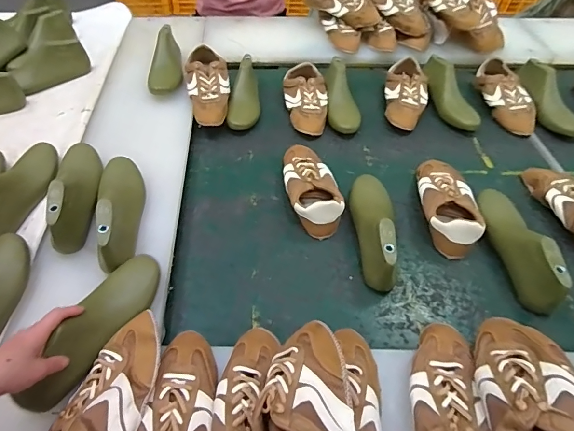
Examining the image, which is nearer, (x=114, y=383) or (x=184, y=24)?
(x=114, y=383)

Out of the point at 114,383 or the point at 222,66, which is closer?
the point at 114,383

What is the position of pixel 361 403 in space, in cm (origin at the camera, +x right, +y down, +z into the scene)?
(8.6, 22.7, 48.6)

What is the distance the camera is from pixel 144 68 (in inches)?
38.56

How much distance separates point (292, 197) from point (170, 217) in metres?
0.238

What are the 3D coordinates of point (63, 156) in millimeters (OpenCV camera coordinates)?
(-459, -120, 740)

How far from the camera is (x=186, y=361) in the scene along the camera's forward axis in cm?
50.8

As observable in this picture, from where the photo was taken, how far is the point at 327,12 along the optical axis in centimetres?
114.8

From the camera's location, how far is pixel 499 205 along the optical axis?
77.6 cm

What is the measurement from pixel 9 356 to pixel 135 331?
0.492 ft

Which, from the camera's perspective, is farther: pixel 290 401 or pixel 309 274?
pixel 309 274

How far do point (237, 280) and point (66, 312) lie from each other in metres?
0.290

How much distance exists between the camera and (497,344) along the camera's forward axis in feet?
1.805

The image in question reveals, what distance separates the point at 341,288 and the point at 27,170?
2.006 feet

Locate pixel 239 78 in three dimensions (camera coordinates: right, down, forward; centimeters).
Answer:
(-12.7, -35.3, 97.9)

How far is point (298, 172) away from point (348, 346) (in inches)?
14.93

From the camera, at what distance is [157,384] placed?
47.8cm

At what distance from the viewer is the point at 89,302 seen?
52.3 centimetres

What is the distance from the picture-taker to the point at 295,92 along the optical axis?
100.6 centimetres

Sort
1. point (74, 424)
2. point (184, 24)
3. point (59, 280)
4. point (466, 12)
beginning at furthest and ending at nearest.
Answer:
point (184, 24) > point (466, 12) > point (59, 280) > point (74, 424)

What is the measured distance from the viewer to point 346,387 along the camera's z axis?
1.514 ft

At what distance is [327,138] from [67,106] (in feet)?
2.076

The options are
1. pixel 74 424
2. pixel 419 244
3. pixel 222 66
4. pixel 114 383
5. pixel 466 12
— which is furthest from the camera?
pixel 466 12
